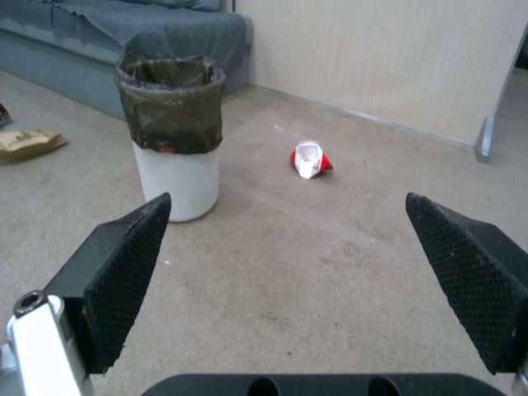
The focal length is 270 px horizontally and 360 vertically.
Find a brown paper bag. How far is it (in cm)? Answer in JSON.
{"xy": [27, 143], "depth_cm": 81.6}
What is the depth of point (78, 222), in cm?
63.5
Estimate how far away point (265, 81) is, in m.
1.600
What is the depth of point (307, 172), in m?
0.861
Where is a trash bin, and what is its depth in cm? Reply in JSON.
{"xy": [173, 135], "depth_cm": 52.8}
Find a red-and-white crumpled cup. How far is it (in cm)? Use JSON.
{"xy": [309, 159], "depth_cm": 86.5}
